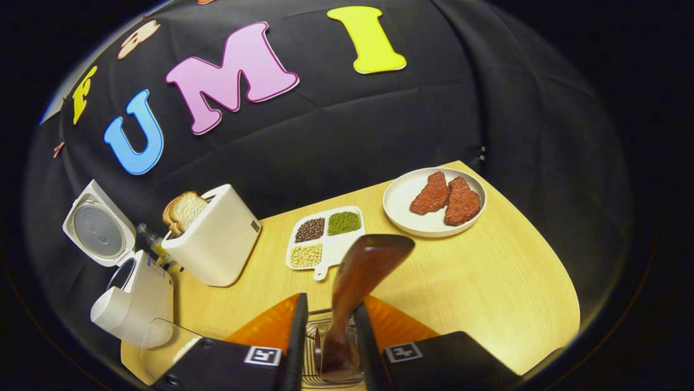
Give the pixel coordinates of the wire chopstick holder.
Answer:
[310,355]

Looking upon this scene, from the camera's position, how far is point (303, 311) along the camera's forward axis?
0.341 ft

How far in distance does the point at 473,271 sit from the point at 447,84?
1.871 ft

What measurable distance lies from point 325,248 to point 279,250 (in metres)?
0.117

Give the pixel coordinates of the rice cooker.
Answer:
(131,299)

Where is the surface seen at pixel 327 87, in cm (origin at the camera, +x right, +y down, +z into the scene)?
(-4.3, -31.5, 45.4)

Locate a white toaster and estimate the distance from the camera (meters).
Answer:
(214, 239), 0.322 meters

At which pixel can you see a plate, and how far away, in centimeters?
[401,216], 35.6 centimeters

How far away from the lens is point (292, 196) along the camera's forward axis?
2.013ft

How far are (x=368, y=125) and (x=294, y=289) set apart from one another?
477mm

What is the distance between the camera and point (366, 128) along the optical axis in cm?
52.9

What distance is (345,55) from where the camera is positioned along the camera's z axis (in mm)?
409

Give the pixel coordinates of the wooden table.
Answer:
[490, 290]

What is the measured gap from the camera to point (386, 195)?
394 mm

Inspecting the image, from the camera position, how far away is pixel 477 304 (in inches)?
7.10

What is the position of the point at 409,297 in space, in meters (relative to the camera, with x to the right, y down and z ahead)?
(0.087, 0.150, 0.228)

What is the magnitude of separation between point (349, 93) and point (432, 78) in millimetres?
260

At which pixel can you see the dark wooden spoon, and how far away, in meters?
(363, 264), 0.089 meters

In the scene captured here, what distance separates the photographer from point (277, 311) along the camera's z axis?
3.94 inches

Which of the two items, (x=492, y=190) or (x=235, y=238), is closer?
(x=492, y=190)

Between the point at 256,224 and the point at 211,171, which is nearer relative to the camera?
the point at 256,224

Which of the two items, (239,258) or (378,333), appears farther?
(239,258)

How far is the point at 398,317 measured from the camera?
96 mm
